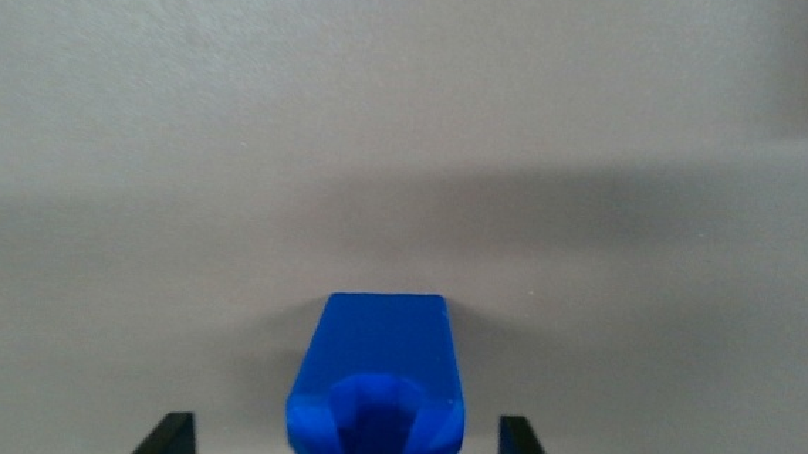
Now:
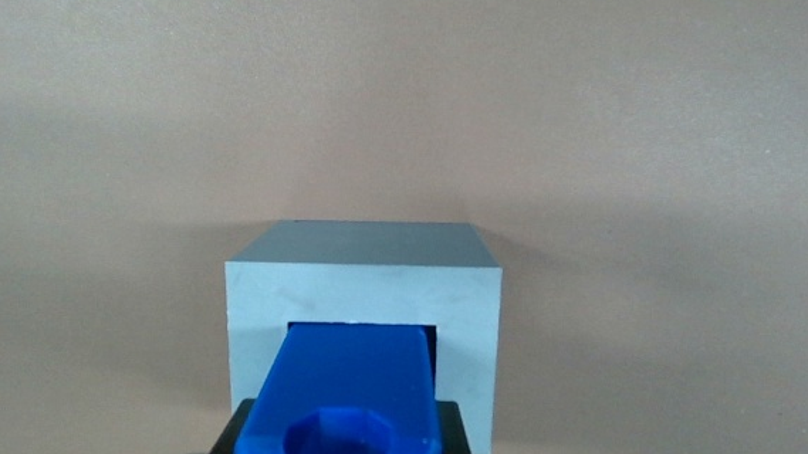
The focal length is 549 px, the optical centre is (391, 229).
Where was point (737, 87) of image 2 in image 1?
out of view
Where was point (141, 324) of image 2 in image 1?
[749, 29]
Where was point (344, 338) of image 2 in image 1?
moved
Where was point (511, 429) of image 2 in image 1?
out of view
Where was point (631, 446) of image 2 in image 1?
out of view
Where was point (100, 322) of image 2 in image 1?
[690, 39]
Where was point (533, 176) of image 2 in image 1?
out of view
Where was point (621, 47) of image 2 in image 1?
out of view
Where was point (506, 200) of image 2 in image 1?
out of view
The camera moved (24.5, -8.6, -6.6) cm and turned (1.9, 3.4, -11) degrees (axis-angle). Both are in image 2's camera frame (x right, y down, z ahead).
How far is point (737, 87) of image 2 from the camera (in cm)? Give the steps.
Match in image 1: out of view, so can't triangulate
Depth ~ 24.2 cm
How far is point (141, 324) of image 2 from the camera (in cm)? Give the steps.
Match in image 1: (749, 29)
Lens distortion: small
With the camera's turn undone = (749, 29) rotated by (-1.9, -3.4, 11) degrees = (729, 122)
Disparity in x = 729 - 141 = 588 px
Pixels from centre = 729 - 391 = 338 px
Depth = (focal length * move right - pixels from centre * move ahead) / disparity = (549 * 24.5 - 338 * (-6.6)) / 588 = (13450.5 - (-2230.8)) / 588 = 15681.3 / 588 = 26.7 cm
